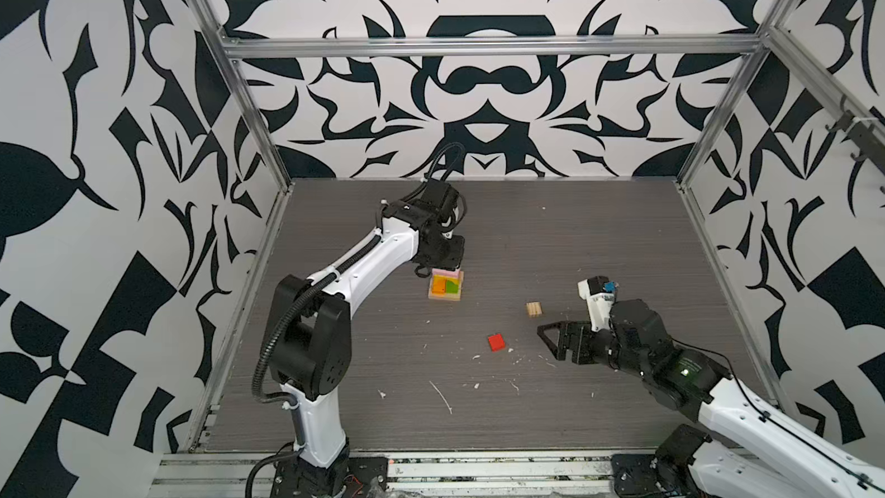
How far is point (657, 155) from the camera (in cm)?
122.4
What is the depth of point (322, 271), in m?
0.530
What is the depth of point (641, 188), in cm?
124.4
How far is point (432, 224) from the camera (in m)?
0.673
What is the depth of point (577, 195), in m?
1.247
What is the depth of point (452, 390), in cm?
85.8
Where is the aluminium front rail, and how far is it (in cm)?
(451, 496), 74.5 cm
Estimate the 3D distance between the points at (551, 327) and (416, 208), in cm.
31.0
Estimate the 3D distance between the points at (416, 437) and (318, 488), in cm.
19.2
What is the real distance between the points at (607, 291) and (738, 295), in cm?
54.5
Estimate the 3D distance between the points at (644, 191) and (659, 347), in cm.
73.8
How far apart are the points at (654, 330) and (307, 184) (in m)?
1.030
